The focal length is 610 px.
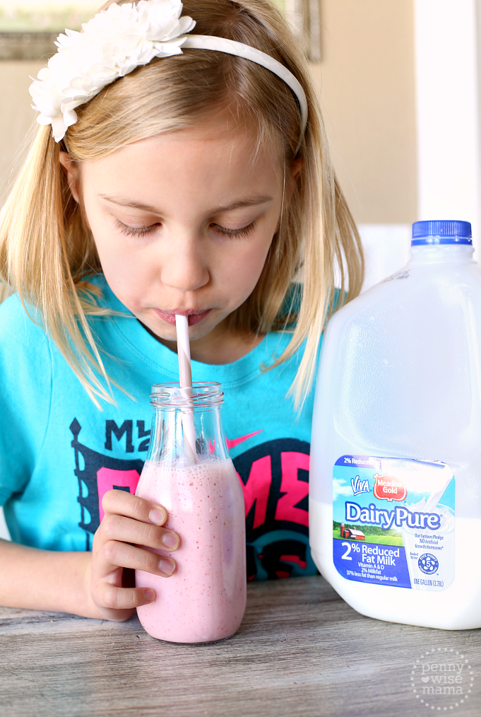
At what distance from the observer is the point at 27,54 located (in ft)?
5.32

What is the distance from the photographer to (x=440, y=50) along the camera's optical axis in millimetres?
1729

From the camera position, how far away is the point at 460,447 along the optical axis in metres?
0.51

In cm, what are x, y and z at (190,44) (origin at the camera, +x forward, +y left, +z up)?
(58, 5, 30)

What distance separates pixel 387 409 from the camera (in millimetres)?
552

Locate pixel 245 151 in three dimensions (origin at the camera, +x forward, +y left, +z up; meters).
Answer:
(0.58, 0.00, 0.20)

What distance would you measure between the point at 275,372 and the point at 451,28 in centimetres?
139

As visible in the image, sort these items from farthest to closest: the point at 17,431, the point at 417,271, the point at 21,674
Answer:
the point at 17,431, the point at 417,271, the point at 21,674

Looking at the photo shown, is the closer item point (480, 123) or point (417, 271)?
point (417, 271)

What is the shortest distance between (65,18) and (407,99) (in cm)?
100

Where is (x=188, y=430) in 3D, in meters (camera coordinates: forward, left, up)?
(0.53, 0.05, -0.06)

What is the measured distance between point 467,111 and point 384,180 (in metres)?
0.30

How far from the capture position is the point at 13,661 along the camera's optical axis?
0.49m

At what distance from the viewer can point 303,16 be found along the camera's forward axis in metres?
1.67

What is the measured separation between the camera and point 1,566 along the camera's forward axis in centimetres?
64

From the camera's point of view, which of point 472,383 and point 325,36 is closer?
point 472,383

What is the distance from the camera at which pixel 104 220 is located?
24.0 inches

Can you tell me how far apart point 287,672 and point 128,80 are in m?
0.54

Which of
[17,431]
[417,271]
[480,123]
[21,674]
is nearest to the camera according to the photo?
[21,674]

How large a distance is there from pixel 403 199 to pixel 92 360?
1.42 meters

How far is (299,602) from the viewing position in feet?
2.01

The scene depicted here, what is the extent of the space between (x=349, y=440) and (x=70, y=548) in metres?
0.41

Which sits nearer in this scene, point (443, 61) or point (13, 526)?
point (13, 526)
